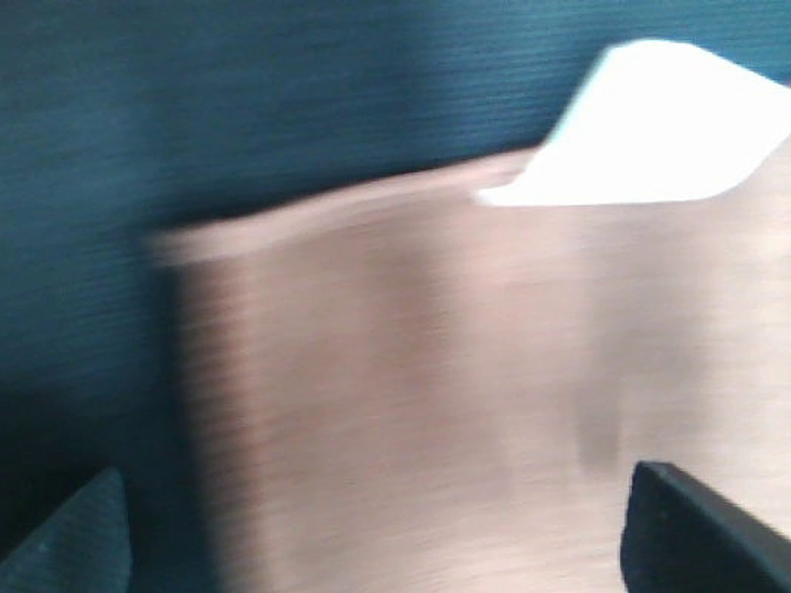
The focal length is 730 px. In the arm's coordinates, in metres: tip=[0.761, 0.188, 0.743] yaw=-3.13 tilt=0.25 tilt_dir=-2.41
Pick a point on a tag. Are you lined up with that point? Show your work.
Tag: at (656, 128)
Going straight down, the gripper lands at: (372, 510)
Error right in the picture ≈ 0.046 m
Error up in the picture ≈ 0.063 m
Picture right, in the arm's axes = (cos(yaw), sin(yaw)) = (cos(-3.13), sin(-3.13)) = (-1.000, -0.012)
Picture up, in the arm's axes = (-sin(yaw), cos(yaw)) = (0.012, -1.000)
Move = error right × picture right + error up × picture up = 0.046 × (-1.000, -0.012) + 0.063 × (0.012, -1.000) = (-0.045, -0.064) m
Target = tip + move = (0.761, 0.188) + (-0.045, -0.064) = (0.716, 0.124) m
Distance to move = √((-0.045)² + (-0.064)²) = 0.078 m
Lined up (within 0.02 m)? 0.078 ≥ 0.02, so no
